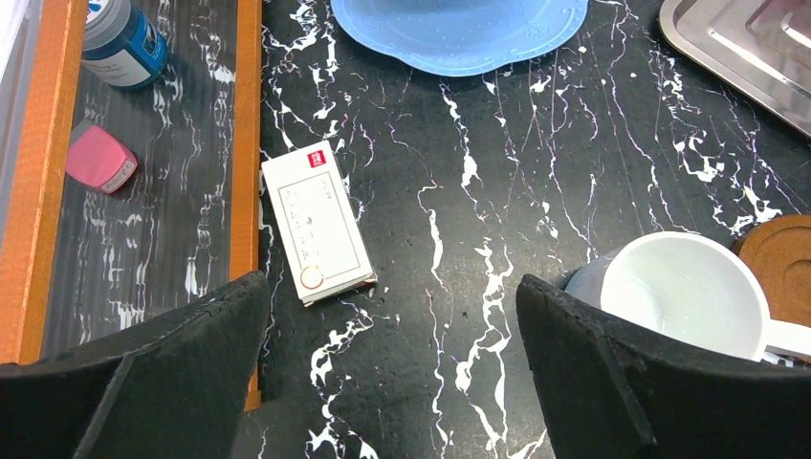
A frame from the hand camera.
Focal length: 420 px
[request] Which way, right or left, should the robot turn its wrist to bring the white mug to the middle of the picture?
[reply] right
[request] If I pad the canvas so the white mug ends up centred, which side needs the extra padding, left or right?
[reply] right
